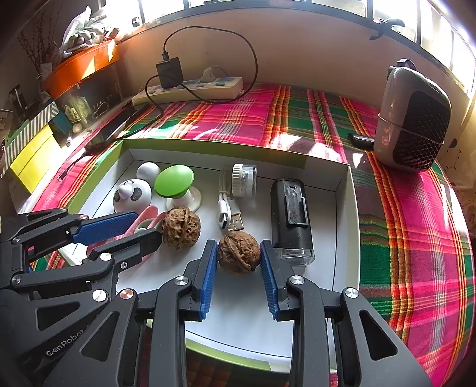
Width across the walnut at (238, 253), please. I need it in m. I'd estimate 0.027 m.
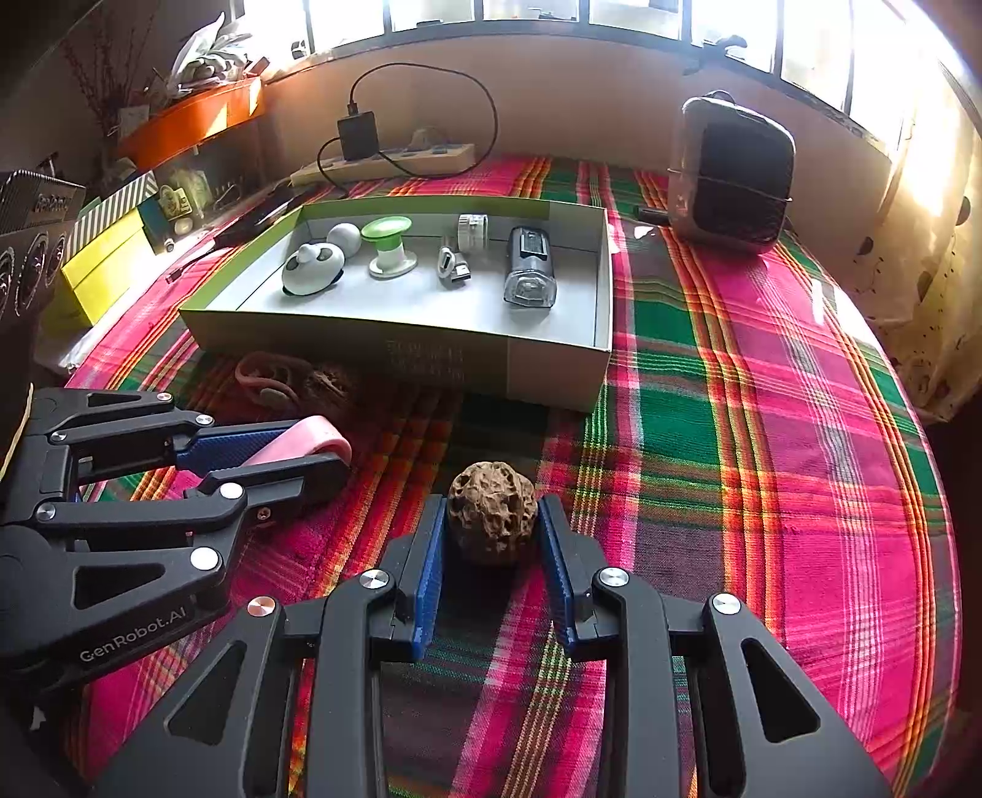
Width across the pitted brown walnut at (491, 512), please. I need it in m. I'd estimate 0.027 m.
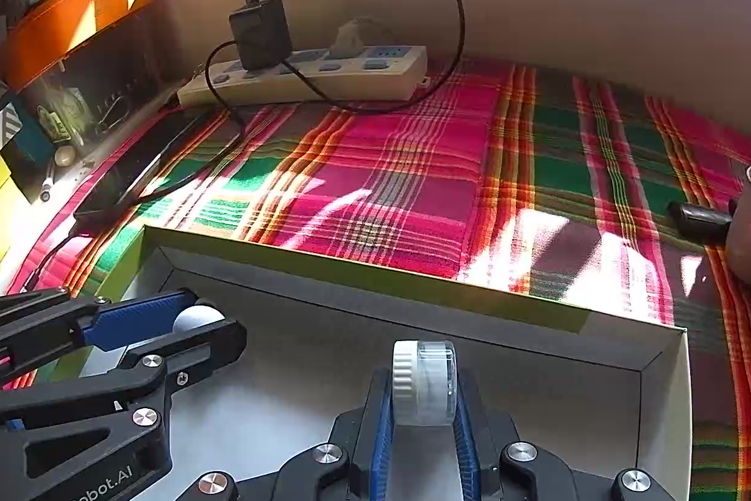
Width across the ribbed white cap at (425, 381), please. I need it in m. I'd estimate 0.018 m.
